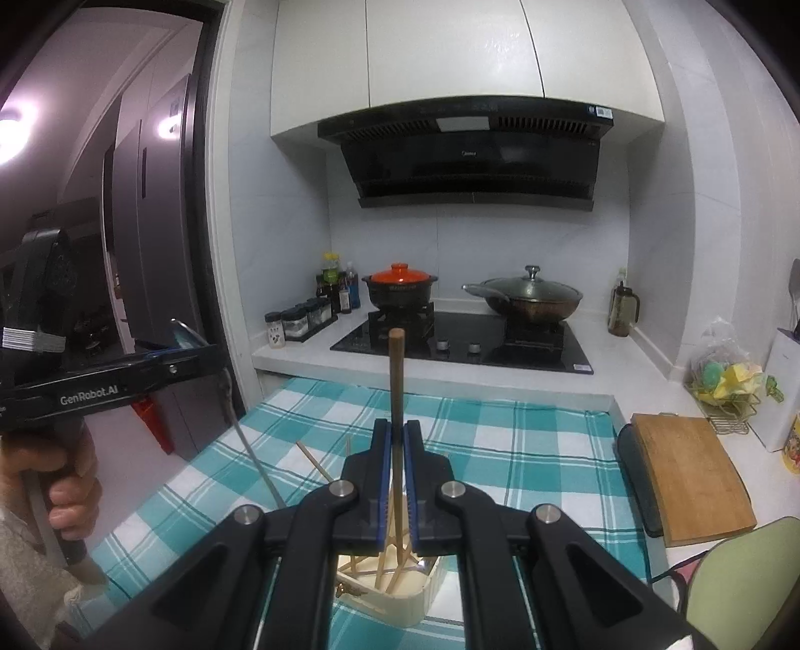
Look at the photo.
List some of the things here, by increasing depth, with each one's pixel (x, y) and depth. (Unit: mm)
black range hood: [484, 149]; 808 mm
black gas stove: [471, 338]; 916 mm
spice jar: [275, 329]; 916 mm
black pot with orange lid: [399, 287]; 918 mm
spice jar: [295, 321]; 967 mm
spice jar: [312, 306]; 1045 mm
spice jar: [326, 312]; 1133 mm

